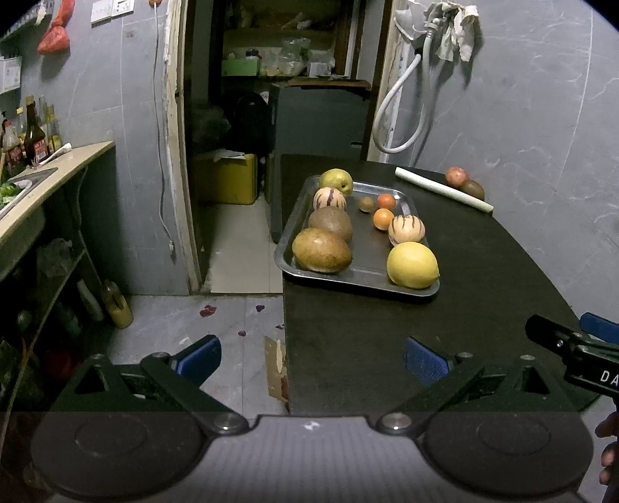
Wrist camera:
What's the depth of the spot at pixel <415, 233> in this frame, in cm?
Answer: 37.6 centimetres
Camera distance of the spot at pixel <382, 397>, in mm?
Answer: 231 millimetres
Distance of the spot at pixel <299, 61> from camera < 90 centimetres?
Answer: Nope
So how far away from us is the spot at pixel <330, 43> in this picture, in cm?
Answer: 164.5 centimetres
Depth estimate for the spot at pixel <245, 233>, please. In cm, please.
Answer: 167.2 centimetres
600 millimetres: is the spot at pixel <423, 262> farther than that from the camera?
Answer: Nope
